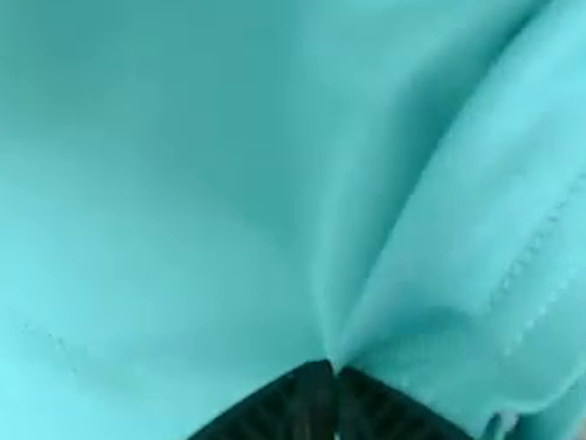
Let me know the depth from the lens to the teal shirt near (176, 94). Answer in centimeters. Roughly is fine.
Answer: 14 centimeters
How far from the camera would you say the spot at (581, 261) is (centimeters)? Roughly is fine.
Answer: 13 centimeters
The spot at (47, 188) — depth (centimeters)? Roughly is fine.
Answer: 15 centimeters
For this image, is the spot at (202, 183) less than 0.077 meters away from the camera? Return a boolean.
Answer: false
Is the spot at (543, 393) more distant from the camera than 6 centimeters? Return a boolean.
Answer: true
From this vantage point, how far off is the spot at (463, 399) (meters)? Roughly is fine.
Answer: 0.14 meters
